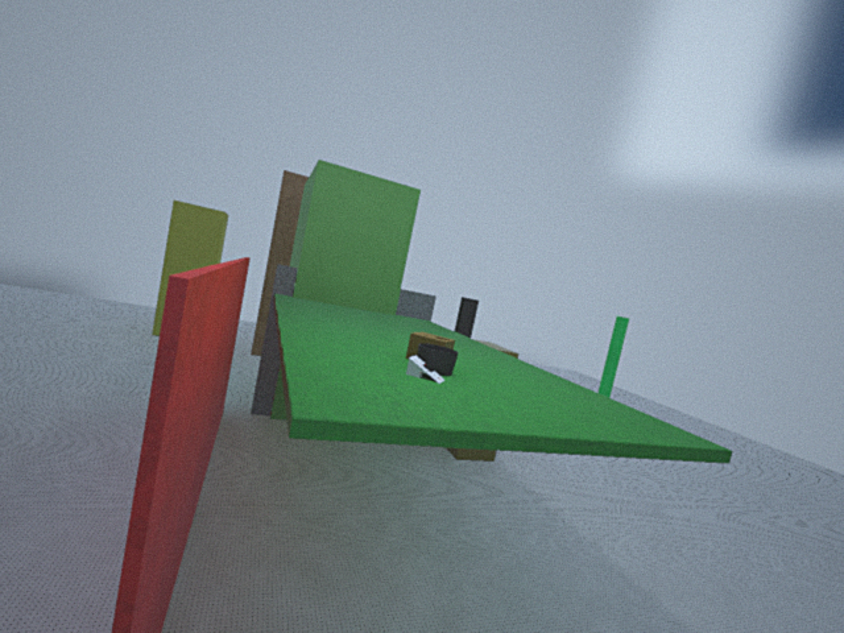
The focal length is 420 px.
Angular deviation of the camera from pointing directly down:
86°
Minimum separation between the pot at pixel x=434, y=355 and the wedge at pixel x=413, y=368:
2 centimeters
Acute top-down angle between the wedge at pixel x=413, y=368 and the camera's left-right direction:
17°
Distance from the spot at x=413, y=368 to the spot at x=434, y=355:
8 centimeters
